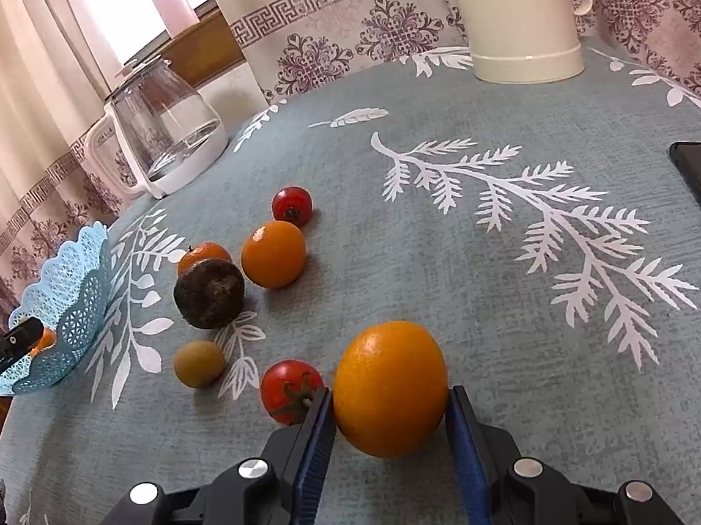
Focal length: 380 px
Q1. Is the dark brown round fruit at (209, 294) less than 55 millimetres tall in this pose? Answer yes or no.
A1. Yes.

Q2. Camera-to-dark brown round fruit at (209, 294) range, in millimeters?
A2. 196 millimetres.

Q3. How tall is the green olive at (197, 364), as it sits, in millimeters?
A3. 19 millimetres.

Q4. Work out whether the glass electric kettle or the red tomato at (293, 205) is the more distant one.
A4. The glass electric kettle.

